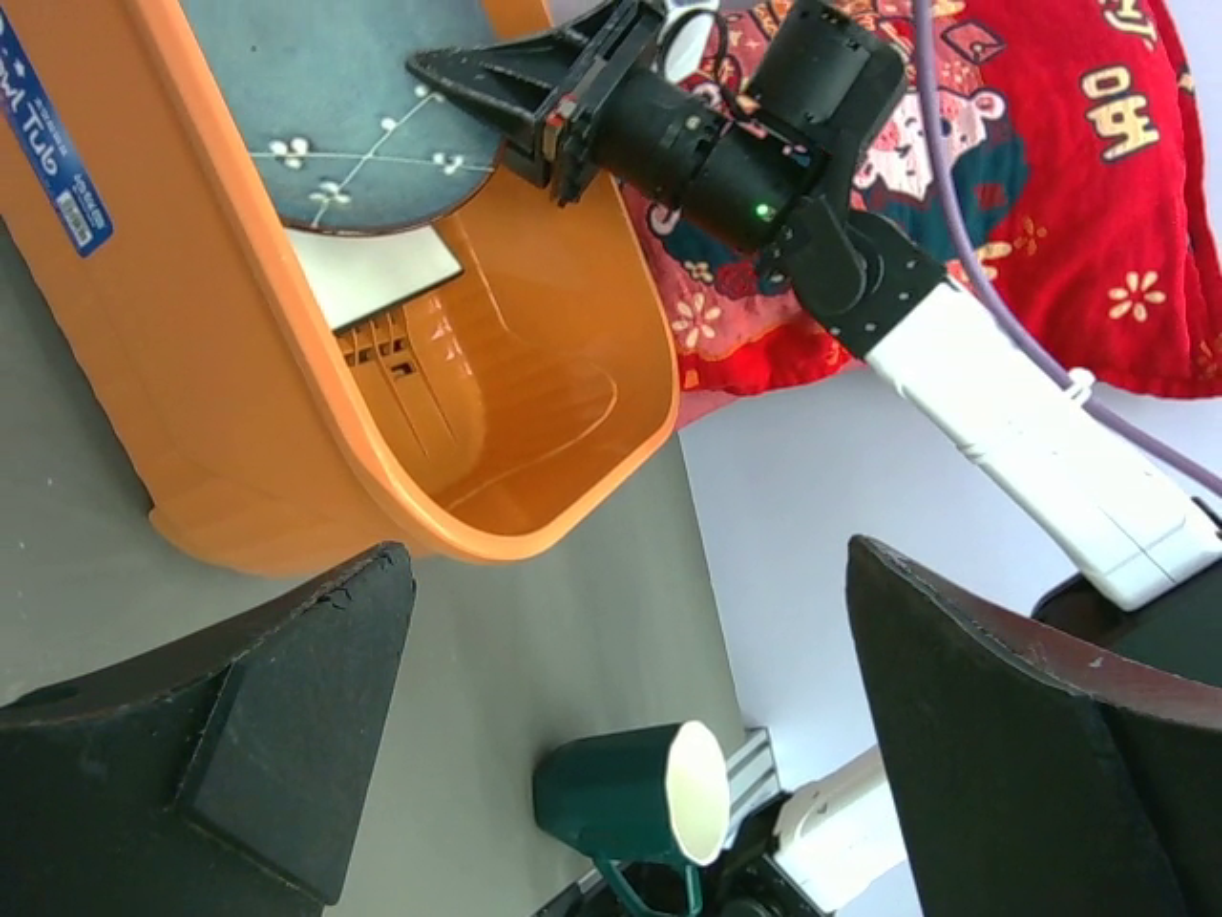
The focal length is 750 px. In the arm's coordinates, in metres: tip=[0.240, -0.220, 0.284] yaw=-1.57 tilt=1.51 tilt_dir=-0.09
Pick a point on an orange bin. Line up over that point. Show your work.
Orange bin: at (291, 444)
Spot straight below the gripper: (10, 727)
Offset right in the picture ~ -0.001 m
Offset up in the picture ~ 0.076 m
Picture right, in the arm's axes = (cos(yaw), sin(yaw)) = (cos(-1.57), sin(-1.57)) = (0.001, -1.000)
Picture up, in the arm's axes = (-sin(yaw), cos(yaw)) = (1.000, 0.001)
Move = offset right * picture right + offset up * picture up = -0.001 * (0.001, -1.000) + 0.076 * (1.000, 0.001) = (0.076, 0.001) m
Target = tip + move = (0.240, -0.220) + (0.076, 0.001) = (0.316, -0.219) m
Length of the move = sqrt(0.076**2 + 0.001**2) = 0.076 m
Lined up before the move (within 0.02 m)? 0.076 >= 0.02, so no
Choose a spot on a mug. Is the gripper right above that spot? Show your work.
Mug: at (642, 793)
Spot straight below the gripper: (10, 727)
Offset right in the picture ~ 0.297 m
Offset up in the picture ~ 0.015 m, ignoring height (the point only appears below the landing spot because of the viewpoint)
Picture right, in the arm's axes = (cos(yaw), sin(yaw)) = (cos(-1.57), sin(-1.57)) = (0.001, -1.000)
Picture up, in the arm's axes = (-sin(yaw), cos(yaw)) = (1.000, 0.001)
Move = offset right * picture right + offset up * picture up = 0.297 * (0.001, -1.000) + 0.015 * (1.000, 0.001) = (0.015, -0.297) m
Target = tip + move = (0.240, -0.220) + (0.015, -0.297) = (0.255, -0.517) m
Length of the move = sqrt(0.015**2 + (-0.297)**2) = 0.297 m
Lined up (within 0.02 m)? 0.297 >= 0.02, so no
